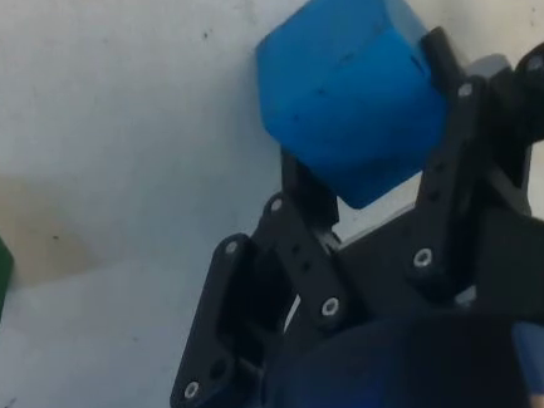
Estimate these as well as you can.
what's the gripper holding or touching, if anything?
a blue block
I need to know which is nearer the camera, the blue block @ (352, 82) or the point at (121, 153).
the blue block @ (352, 82)
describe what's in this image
A black robot gripper holds a blue block over a pale, marked surface, with part of a green object at the left edge.
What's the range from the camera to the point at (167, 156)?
11.5 inches
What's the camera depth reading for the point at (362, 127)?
9.0 inches
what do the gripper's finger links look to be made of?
black plastic or painted metal, with metal screws
